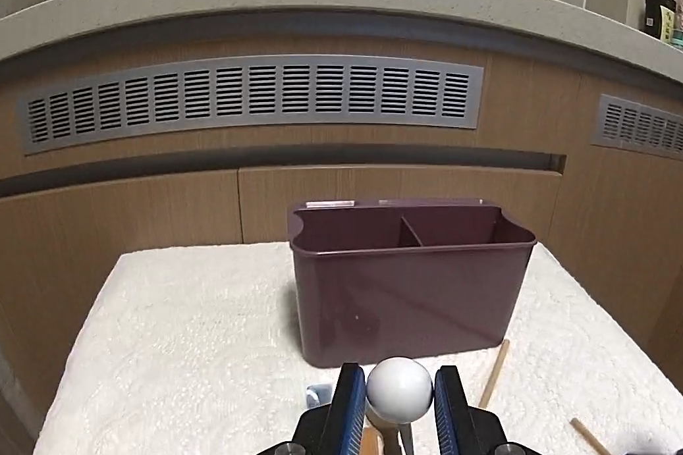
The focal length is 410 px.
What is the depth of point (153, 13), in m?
0.297
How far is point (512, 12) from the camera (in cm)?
38.7
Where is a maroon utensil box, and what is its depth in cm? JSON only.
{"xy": [415, 278], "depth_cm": 28.5}
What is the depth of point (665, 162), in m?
0.578
